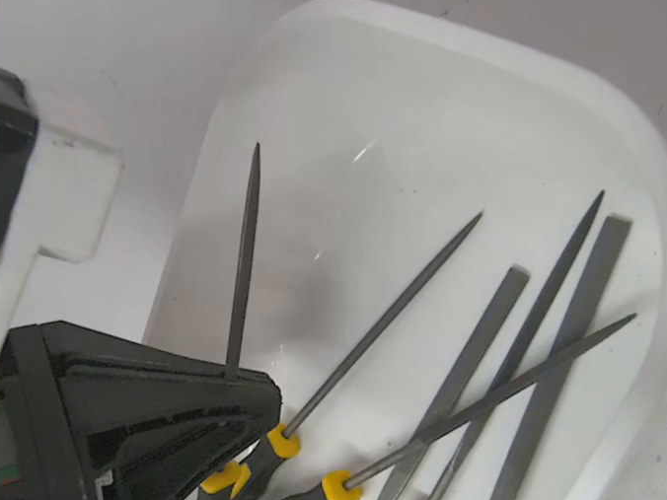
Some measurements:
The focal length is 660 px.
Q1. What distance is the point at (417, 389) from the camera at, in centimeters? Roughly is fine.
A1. About 25 cm

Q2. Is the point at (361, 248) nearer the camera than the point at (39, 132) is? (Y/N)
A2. N

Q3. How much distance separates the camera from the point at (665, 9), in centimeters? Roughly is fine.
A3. About 22 cm

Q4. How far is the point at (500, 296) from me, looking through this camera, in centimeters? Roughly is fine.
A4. About 23 cm

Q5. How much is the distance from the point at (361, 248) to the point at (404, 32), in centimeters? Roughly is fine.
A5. About 9 cm

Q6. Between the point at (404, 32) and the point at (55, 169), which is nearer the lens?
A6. The point at (55, 169)

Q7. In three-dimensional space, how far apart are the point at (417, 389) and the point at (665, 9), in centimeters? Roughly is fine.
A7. About 13 cm

